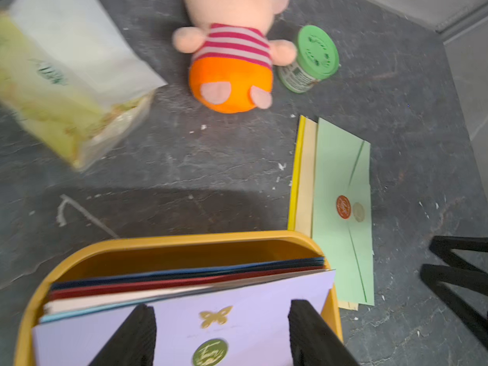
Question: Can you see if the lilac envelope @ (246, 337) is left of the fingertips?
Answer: no

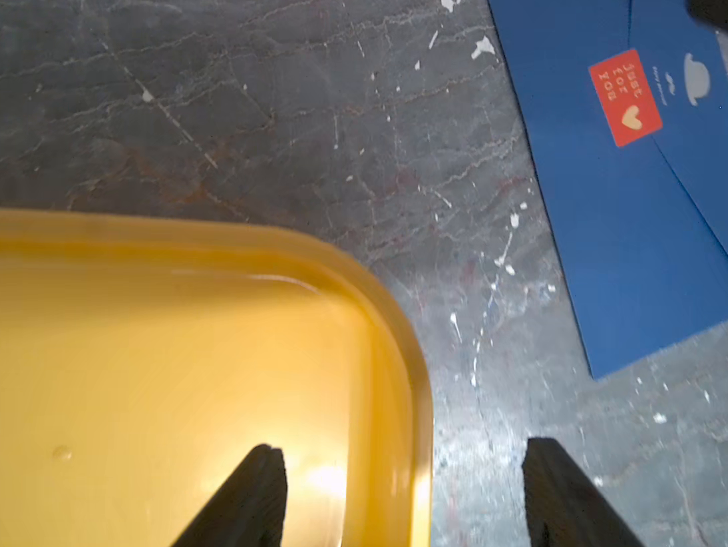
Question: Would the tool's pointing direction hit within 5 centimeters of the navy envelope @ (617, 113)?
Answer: no

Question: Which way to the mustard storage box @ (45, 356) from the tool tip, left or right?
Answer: left

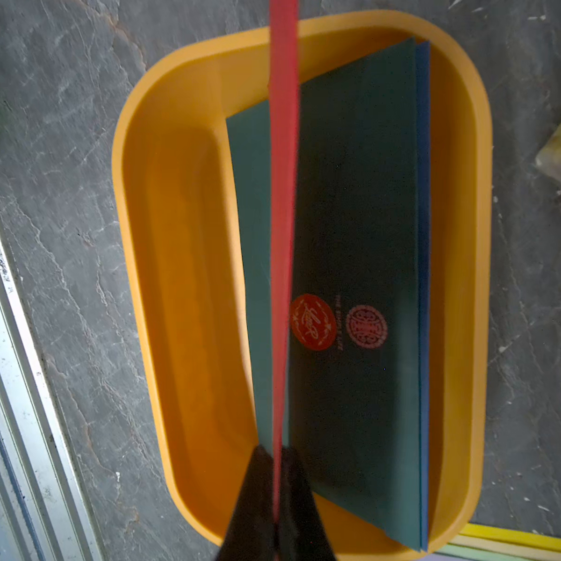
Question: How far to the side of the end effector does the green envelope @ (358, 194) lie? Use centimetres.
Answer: right: 3.2 centimeters

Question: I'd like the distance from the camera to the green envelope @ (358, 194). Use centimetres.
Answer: 13.9 centimeters

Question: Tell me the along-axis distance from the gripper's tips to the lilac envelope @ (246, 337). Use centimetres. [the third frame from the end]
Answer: 7.2 centimeters

